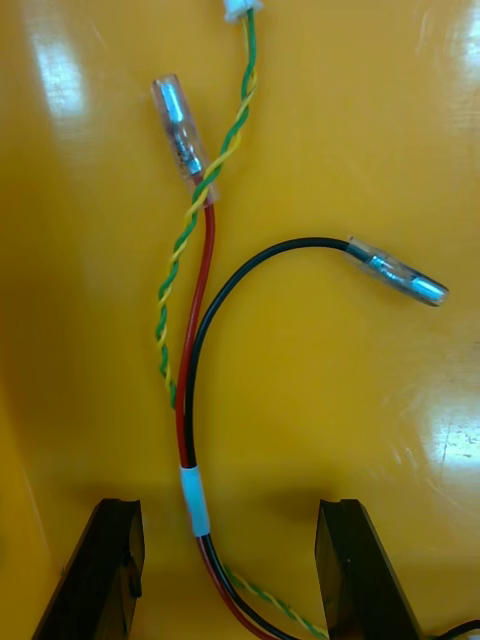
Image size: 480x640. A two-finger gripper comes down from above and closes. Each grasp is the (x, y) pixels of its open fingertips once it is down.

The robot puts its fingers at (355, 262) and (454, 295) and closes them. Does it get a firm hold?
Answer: No

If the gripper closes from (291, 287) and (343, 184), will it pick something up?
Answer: No

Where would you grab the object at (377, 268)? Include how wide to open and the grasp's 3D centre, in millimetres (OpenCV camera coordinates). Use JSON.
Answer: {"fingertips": [[377, 325], [435, 229]], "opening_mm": 23, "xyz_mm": [37, -9, 83]}

